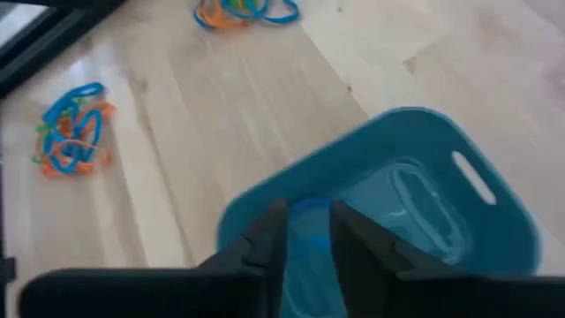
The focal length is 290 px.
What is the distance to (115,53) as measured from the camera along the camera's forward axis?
0.365 meters

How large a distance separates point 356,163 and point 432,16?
0.146 meters

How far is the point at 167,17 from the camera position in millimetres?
350

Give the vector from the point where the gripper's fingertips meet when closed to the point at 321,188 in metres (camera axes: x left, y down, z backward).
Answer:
(-0.018, 0.002, -0.101)

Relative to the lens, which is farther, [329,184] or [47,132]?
[47,132]

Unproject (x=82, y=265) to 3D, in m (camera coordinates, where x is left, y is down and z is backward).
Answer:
(0.203, 0.106, -0.286)

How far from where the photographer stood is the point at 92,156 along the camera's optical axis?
0.324m

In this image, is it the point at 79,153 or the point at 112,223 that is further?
the point at 79,153

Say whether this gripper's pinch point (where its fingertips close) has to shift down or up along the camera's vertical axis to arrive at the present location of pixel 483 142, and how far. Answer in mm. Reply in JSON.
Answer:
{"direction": "up", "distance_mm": 31}

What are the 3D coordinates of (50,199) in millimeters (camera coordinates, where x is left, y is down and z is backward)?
(271, 45, -329)

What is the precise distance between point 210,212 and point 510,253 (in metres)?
0.210

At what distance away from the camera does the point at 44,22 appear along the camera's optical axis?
40.9 cm

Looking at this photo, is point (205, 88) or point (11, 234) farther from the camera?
point (11, 234)

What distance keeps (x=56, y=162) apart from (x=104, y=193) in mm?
79

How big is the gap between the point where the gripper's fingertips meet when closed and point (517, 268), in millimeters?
104

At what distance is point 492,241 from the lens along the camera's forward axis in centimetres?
15.4

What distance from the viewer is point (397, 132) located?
0.177 m

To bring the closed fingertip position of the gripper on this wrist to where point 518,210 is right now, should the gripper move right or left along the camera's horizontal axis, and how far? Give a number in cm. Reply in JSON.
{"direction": "right", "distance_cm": 9.8}

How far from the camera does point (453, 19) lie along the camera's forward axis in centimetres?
22.7

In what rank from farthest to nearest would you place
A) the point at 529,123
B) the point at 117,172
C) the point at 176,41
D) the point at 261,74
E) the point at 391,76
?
the point at 176,41
the point at 117,172
the point at 261,74
the point at 391,76
the point at 529,123

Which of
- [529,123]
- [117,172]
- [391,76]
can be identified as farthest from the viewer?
[117,172]

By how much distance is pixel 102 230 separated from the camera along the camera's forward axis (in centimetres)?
28.9

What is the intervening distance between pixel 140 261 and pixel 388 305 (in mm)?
264

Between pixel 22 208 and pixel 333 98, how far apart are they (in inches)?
15.21

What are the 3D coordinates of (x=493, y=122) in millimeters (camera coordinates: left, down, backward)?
(-147, -26, -197)

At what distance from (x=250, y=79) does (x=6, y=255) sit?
13.60 inches

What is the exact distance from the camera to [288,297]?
205 mm
